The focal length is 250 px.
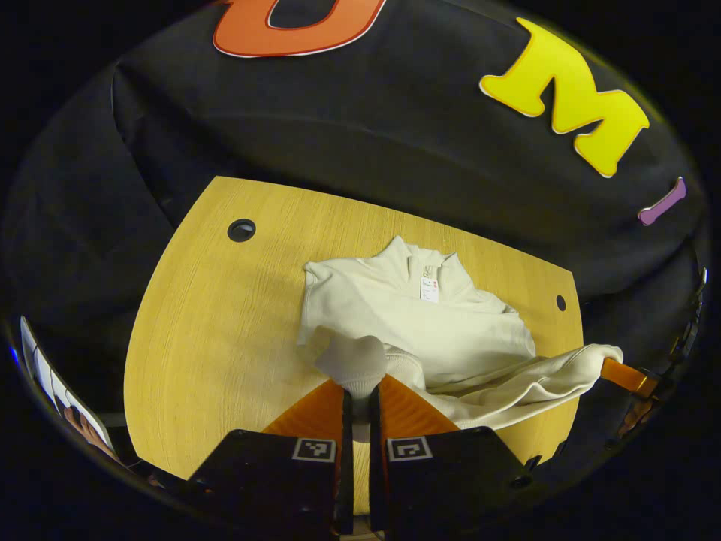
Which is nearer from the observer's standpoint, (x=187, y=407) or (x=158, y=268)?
(x=187, y=407)

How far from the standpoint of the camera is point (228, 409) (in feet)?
0.748

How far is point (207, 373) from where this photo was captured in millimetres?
246

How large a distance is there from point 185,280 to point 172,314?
0.064m

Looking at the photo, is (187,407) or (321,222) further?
(321,222)

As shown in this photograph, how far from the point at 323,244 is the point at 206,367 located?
0.275 meters

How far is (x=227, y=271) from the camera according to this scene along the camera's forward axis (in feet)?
1.057

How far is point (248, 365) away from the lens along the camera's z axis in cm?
26.6

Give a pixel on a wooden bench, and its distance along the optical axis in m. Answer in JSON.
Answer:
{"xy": [207, 330], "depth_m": 0.275}

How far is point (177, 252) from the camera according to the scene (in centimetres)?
31.7

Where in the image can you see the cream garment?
[410, 315]

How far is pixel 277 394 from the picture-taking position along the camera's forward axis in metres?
0.253

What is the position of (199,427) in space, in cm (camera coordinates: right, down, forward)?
(-22.3, 24.0, 20.1)

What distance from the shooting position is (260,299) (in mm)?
315

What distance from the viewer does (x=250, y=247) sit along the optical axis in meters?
0.349

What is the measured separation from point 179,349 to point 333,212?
0.360 metres

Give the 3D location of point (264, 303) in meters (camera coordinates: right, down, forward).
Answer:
(-0.134, 0.052, 0.313)
